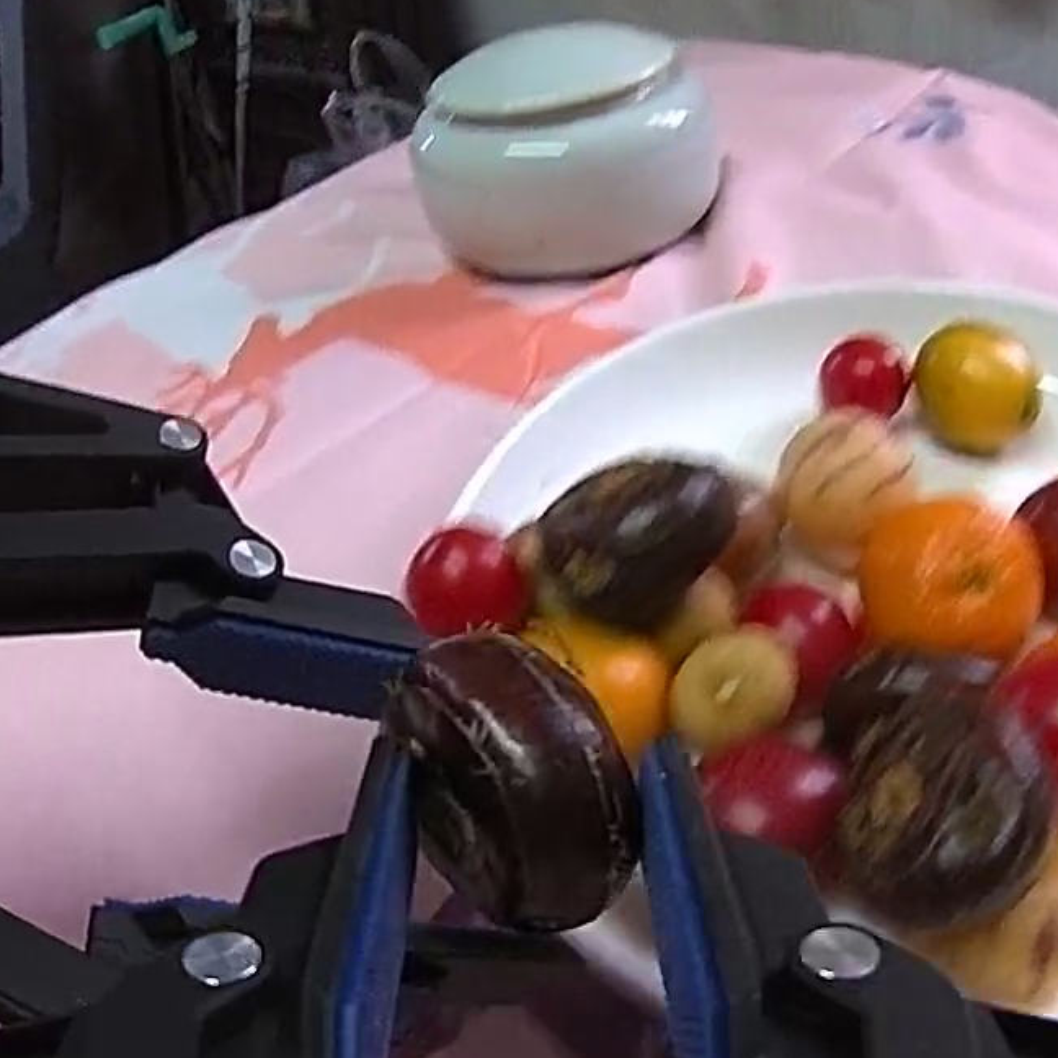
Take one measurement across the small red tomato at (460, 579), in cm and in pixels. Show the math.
Physical size: about 2.7 cm
Opposite edges: (404, 585), (522, 573)
Size in the image = sqrt((522 - 404)^2 + (585 - 573)^2) = 119 px
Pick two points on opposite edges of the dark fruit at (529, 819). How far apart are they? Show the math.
Physical size: about 3.8 cm
Opposite edges: (470, 634), (564, 929)
Size in the image = sqrt((564 - 470)^2 + (929 - 634)^2) = 310 px
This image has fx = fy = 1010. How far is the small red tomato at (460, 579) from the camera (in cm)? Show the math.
Depth = focal length * physical size / size in the image = 1010 * 2.7 / 119 = 22.9 cm
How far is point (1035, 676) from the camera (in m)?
0.168
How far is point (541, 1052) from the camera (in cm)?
19.0
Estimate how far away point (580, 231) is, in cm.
40.0
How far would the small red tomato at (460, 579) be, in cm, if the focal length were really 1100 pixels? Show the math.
Depth = focal length * physical size / size in the image = 1100 * 2.7 / 119 = 25.0 cm
